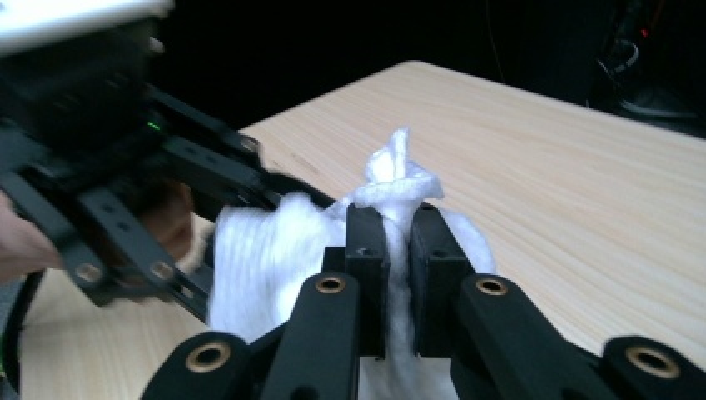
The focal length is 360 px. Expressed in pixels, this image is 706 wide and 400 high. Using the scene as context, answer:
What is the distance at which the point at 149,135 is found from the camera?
0.494 feet

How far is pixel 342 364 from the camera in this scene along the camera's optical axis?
50 millimetres

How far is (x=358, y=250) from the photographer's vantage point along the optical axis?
0.076 meters

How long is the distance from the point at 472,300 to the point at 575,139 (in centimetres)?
40.9

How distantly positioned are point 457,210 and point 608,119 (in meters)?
0.244

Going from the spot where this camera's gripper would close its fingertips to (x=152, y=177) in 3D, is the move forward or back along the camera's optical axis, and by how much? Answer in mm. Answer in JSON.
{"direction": "forward", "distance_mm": 45}

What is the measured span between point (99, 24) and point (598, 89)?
1.761 m

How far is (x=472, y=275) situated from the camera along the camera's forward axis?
7.1 cm

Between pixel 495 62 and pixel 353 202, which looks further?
pixel 495 62

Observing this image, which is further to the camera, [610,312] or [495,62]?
[495,62]

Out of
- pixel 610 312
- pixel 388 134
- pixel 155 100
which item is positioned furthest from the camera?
pixel 388 134

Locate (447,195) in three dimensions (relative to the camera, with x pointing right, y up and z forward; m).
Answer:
(0.091, 0.004, 0.349)

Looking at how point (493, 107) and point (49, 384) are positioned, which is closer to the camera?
point (49, 384)

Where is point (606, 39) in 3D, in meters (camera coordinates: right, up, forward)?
(0.943, 0.596, 1.331)

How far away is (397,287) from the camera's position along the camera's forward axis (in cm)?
8.7

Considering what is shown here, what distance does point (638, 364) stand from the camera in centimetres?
5.1

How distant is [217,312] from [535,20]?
5.271ft

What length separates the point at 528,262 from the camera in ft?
0.910

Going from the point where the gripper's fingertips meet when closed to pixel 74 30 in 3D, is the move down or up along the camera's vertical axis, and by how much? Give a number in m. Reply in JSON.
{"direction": "up", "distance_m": 0.057}

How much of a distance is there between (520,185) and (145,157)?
31.6 centimetres

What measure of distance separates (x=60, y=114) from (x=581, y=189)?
376 millimetres

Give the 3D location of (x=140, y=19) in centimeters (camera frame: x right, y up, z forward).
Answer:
(-7.1, 6.1, 12.0)

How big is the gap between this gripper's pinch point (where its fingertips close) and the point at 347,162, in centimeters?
30.7

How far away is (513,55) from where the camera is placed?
1.457m

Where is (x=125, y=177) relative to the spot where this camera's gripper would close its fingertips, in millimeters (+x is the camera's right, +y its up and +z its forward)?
(-101, 16, 34)

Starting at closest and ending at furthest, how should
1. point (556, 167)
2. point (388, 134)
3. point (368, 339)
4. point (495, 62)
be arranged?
point (368, 339) → point (556, 167) → point (388, 134) → point (495, 62)

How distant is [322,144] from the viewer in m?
0.452
